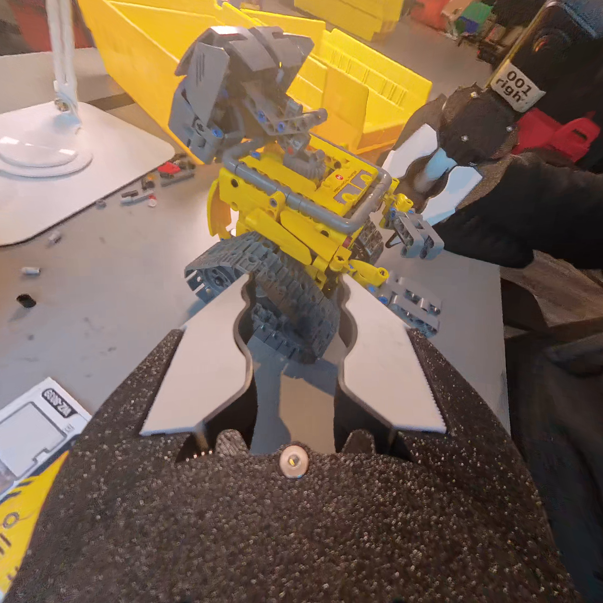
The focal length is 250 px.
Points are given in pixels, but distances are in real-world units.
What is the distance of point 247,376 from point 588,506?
0.230 meters

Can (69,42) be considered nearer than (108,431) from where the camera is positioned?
No

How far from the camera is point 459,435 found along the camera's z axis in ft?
0.200

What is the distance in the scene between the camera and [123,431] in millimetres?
61

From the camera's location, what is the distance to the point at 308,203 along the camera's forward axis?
0.455ft

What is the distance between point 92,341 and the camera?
7.16 inches

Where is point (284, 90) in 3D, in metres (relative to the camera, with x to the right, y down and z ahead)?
(-0.009, -0.116, 0.140)

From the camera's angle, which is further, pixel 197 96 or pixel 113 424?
pixel 197 96

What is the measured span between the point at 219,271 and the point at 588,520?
0.269m

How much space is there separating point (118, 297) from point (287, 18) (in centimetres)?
59.2

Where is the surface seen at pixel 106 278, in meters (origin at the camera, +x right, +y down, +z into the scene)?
(-0.163, -0.019, 0.211)

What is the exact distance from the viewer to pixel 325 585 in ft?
0.124

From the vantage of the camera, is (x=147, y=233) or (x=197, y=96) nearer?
(x=197, y=96)

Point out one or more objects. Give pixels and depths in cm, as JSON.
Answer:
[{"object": "booklet", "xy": [32, 434], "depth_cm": 14.6}]

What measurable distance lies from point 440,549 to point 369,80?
0.690 meters

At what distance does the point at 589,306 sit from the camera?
166.2cm

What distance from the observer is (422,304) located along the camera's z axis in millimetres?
161

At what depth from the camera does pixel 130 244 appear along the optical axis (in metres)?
0.235
